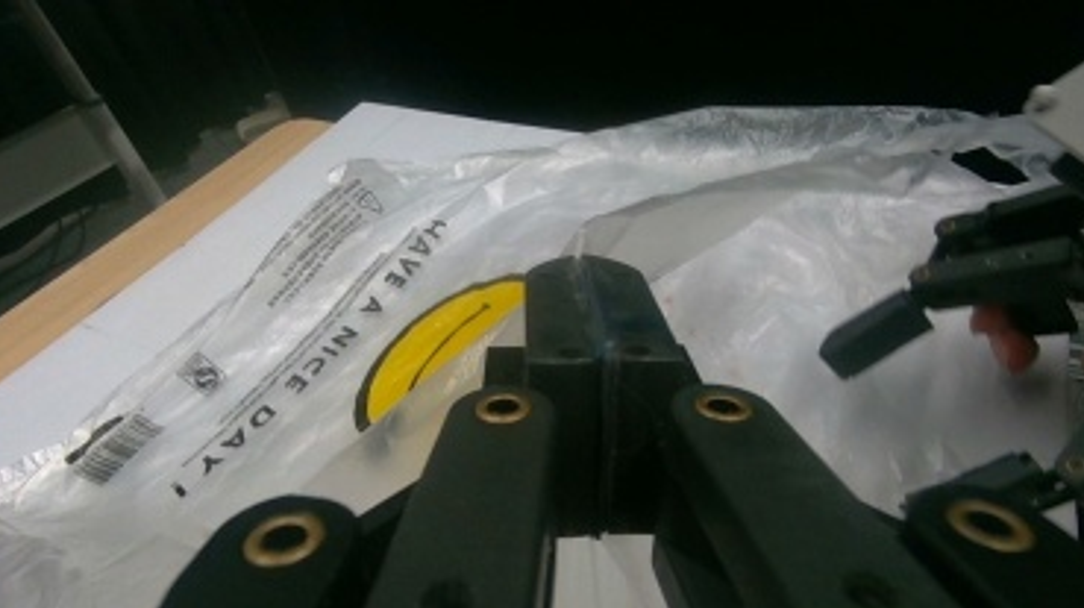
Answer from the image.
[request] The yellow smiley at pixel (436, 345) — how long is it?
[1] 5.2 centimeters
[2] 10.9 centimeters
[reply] [2] 10.9 centimeters
